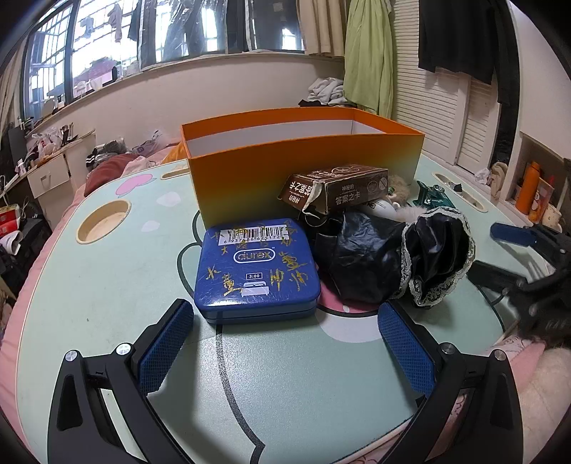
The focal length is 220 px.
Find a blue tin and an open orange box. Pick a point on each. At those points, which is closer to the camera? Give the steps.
Blue tin: at (257, 268), depth ≈ 11.1 cm
Open orange box: at (303, 168), depth ≈ 14.3 cm
Comparison: 11.1 < 14.3
Closer to the camera: blue tin
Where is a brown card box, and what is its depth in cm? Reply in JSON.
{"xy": [335, 187], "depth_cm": 11.8}
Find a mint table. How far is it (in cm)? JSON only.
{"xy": [107, 303], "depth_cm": 11.0}
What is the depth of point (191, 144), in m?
0.222
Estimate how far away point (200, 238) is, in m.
0.160
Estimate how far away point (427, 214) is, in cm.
8.7
